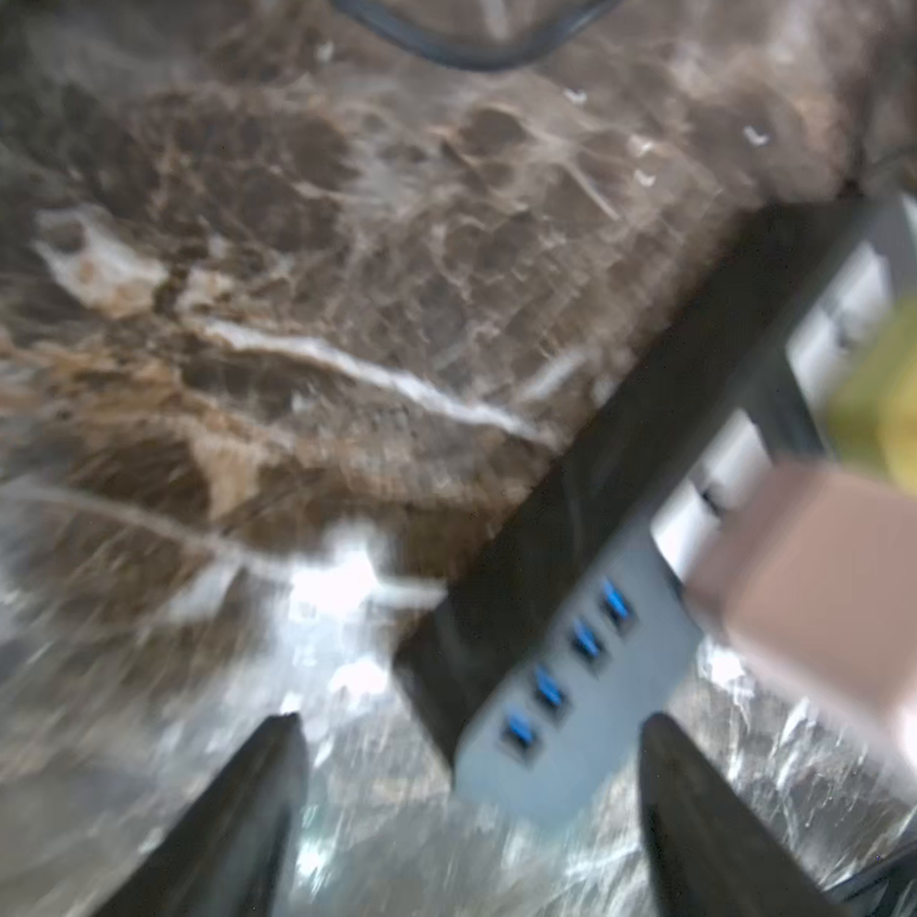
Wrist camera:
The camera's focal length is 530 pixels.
With the gripper as reference, the black power strip near column 548, row 654 sits to the right.
To line the gripper up with the pink charger near column 876, row 598, it needs to move 2.8 inches to the right.
The forward offset of the pink charger near column 876, row 598 from the gripper's fingertips along the gripper's pointing direction is 0.3 inches.
Only counting the approach direction, the black power strip near column 548, row 654 is forward of the fingertip plane by 0.6 inches.
